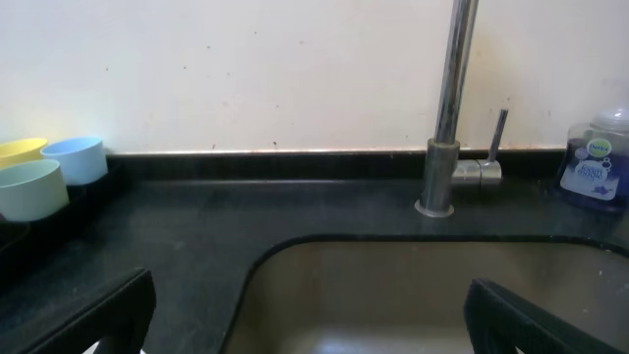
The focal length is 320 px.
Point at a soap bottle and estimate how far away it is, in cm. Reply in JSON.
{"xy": [597, 161], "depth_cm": 39.4}
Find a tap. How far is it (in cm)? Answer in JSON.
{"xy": [447, 117], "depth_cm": 36.3}
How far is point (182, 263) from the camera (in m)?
0.35
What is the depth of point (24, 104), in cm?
49.3
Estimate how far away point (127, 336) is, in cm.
8.5
